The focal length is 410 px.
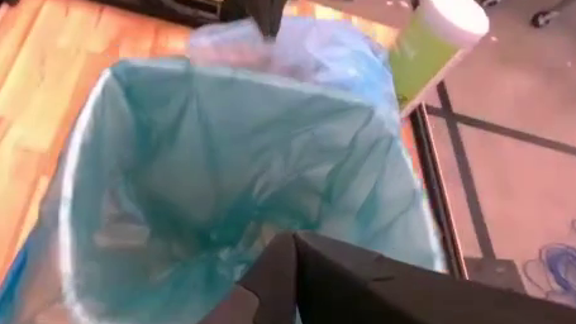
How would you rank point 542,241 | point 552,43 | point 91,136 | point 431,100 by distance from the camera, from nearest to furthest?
point 91,136 → point 542,241 → point 431,100 → point 552,43

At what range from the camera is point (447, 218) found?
68.0 cm

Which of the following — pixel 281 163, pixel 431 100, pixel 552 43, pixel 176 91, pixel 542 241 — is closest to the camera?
pixel 176 91

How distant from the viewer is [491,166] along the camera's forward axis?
216.3cm

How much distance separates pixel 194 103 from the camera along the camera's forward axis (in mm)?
298

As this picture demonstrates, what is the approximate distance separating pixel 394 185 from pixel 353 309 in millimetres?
260

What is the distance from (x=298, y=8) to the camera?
2.764 feet

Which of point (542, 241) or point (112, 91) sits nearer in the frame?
point (112, 91)

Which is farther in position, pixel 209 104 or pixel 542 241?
pixel 542 241

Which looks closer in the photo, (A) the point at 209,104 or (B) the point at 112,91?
(B) the point at 112,91

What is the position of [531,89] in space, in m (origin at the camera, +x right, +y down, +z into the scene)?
(1.531, -0.459, 2.742)

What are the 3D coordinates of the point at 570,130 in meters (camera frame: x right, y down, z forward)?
(1.699, -0.185, 2.629)

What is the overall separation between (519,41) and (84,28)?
3183 millimetres

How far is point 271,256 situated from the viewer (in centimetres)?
8.7

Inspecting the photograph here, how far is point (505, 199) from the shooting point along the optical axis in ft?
6.761

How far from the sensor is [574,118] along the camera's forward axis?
273.2 centimetres

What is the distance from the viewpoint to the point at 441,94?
7.692 ft

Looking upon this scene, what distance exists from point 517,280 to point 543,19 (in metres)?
3.019

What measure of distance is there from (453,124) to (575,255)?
82.5cm

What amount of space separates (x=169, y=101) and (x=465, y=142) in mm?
2141

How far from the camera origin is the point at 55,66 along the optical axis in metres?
0.575

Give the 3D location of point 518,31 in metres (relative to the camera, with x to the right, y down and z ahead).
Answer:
(1.660, -0.949, 3.142)

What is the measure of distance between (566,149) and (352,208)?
265.0cm
